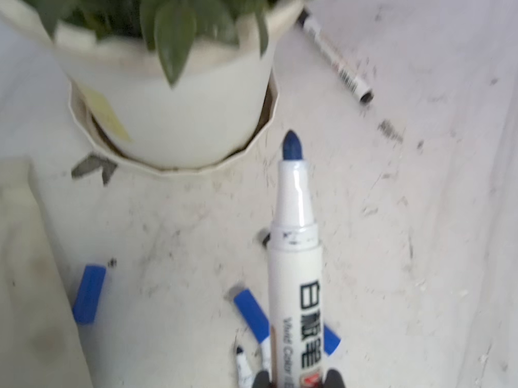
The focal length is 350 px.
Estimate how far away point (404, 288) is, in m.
0.274
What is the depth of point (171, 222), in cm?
26.0
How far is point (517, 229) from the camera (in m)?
0.316
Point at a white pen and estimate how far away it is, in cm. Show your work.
Position in the image: (293, 246)
Edges: (270, 320), (322, 318)
Size in the image = sqrt((322 - 270)^2 + (320 - 318)^2) = 52 px
True size: about 1.3 cm
Distance = focal length * true size / size in the image = 350 * 1.3 / 52 = 8.8 cm
